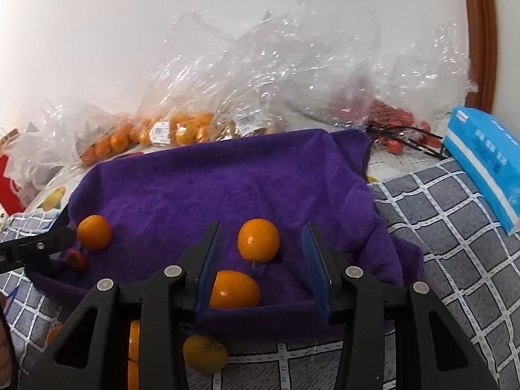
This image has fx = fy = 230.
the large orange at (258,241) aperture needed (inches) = 1.2
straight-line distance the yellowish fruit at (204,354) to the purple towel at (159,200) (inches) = 7.4
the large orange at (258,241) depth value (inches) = 6.1
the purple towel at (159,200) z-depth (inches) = 9.7
